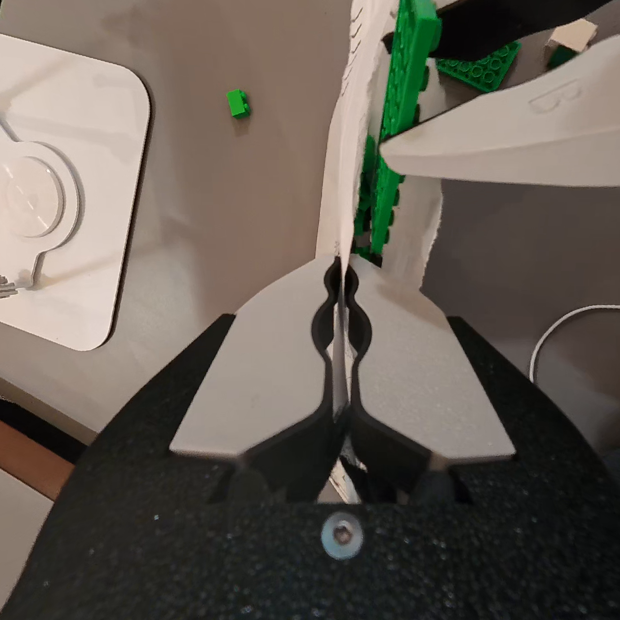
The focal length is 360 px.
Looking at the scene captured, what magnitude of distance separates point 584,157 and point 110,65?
0.325m

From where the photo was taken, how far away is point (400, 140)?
2.94 inches

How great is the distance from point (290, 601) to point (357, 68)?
0.132m

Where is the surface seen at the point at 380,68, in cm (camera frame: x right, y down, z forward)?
(2.2, -7.4, 10.3)

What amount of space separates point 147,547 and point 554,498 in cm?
6.1

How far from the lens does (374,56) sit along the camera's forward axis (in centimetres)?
10.1

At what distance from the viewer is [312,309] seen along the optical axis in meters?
0.098

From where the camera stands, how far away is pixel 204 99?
258 mm

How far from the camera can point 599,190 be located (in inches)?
8.09

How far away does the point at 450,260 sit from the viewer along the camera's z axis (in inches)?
9.37

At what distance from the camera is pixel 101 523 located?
0.060 m

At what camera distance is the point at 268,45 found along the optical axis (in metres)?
0.238

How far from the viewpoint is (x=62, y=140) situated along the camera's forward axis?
0.946ft

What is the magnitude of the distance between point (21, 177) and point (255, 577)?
356mm

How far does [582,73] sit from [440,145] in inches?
0.95

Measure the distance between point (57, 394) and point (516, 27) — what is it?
0.404m

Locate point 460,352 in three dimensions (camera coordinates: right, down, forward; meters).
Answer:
(0.036, 0.009, 0.083)

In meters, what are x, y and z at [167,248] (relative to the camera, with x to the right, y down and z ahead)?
(-0.108, -0.050, 0.290)
